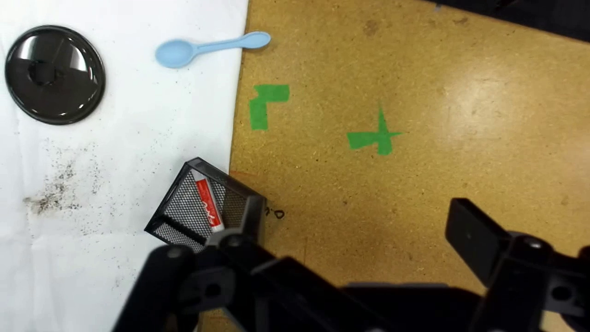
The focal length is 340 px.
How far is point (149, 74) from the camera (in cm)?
43.0
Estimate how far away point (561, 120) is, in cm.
46.4
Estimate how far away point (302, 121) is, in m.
0.450
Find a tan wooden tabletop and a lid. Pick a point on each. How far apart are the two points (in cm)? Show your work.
Tan wooden tabletop: at (461, 69), depth ≈ 44.8 cm
Lid: at (57, 94), depth ≈ 41.7 cm
Offset in the image plane ≈ 51.4 cm
Depth offset = 44.8 − 41.7 = 3.1 cm
Straight-line distance = √(offset in the image plane² + depth offset²) = √(51.4² + 3.1²) = 51.5 cm
